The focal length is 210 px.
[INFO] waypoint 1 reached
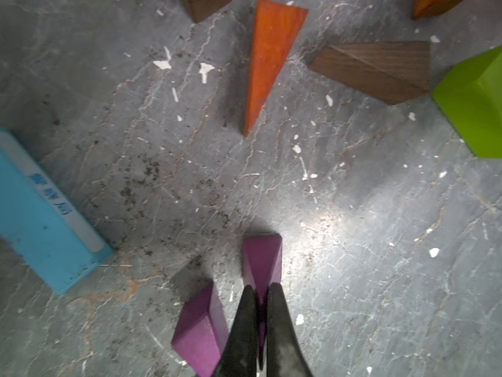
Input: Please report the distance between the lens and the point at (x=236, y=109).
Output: ~5.1 in
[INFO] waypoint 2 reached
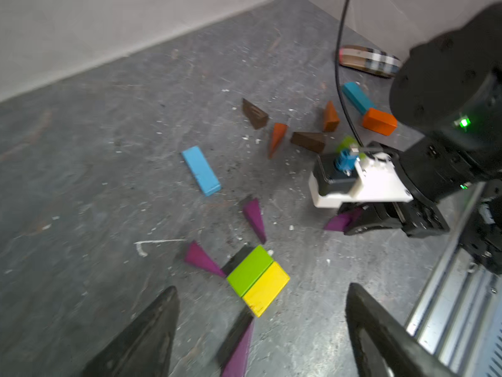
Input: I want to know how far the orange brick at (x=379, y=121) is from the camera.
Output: ~16.4 in
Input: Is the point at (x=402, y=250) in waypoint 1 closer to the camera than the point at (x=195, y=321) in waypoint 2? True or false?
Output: true
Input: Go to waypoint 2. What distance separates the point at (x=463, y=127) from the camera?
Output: ~4.7 in
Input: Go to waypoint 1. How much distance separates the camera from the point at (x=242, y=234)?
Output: ~5.5 in
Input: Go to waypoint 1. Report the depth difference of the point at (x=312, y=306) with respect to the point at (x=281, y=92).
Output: ~0.8 in
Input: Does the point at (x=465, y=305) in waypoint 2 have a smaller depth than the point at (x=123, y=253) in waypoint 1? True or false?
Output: false
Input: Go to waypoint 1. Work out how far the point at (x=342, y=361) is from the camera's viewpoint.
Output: ~6.2 in
